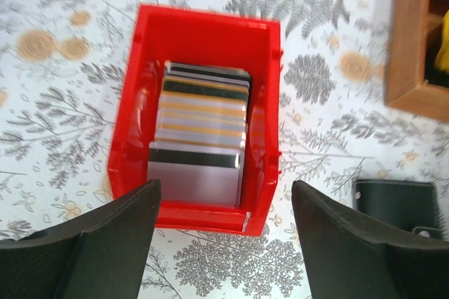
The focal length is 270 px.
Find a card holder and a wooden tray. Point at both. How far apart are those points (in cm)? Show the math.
Card holder: pixel (397, 202), depth ~ 25.6 cm
Wooden tray: pixel (428, 99), depth ~ 27.2 cm
Difference in the image plane ~ 11.0 cm
Depth difference = 27.2 - 25.6 = 1.6 cm
Straight-line distance = sqrt(difference in the image plane**2 + depth difference**2) = sqrt(11.0**2 + 1.6**2) = 11.1 cm
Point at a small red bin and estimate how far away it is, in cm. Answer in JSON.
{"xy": [195, 37], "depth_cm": 24.2}
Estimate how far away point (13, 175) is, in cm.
25.0
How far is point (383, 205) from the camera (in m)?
0.255
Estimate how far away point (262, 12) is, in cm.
32.0
